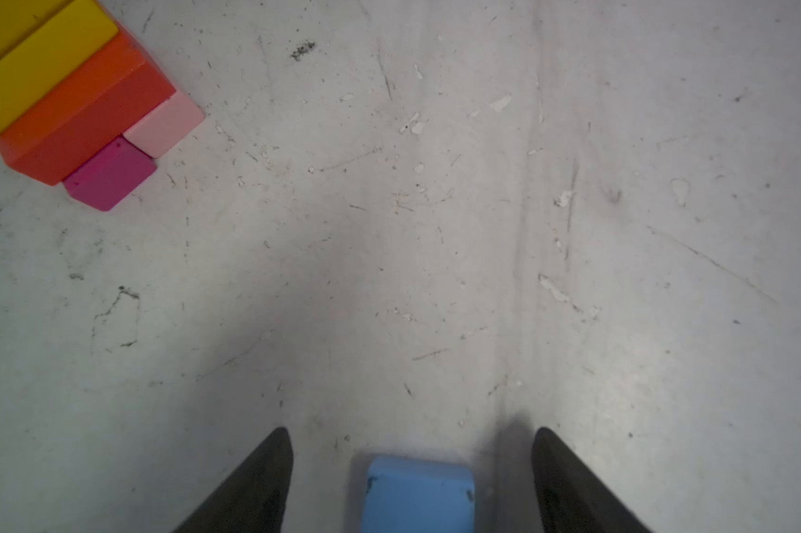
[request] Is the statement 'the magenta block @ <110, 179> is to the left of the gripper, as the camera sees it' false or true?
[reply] true
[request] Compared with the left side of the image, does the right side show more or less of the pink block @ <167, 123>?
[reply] less
